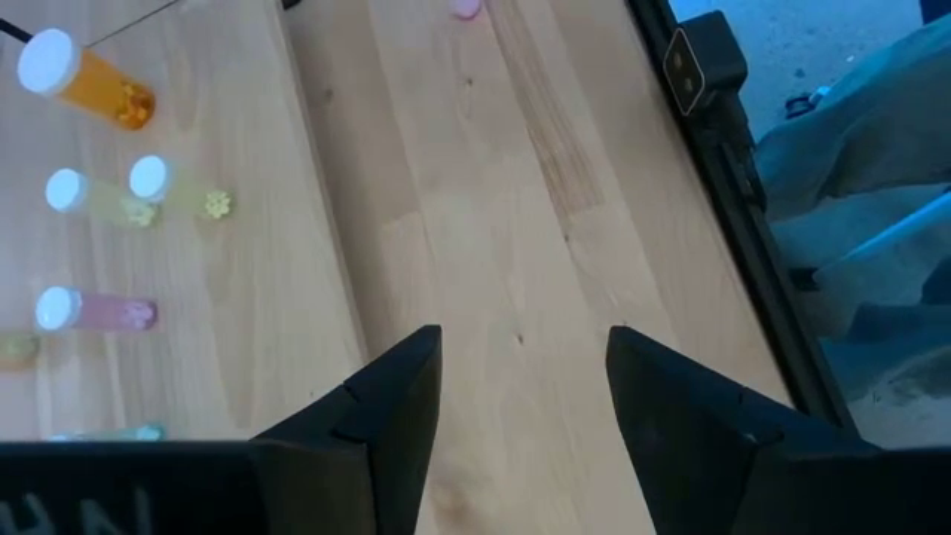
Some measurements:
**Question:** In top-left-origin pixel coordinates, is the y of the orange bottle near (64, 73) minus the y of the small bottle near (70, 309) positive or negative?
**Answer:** negative

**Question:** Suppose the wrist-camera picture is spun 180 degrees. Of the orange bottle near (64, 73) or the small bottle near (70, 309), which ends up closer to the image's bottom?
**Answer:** the orange bottle

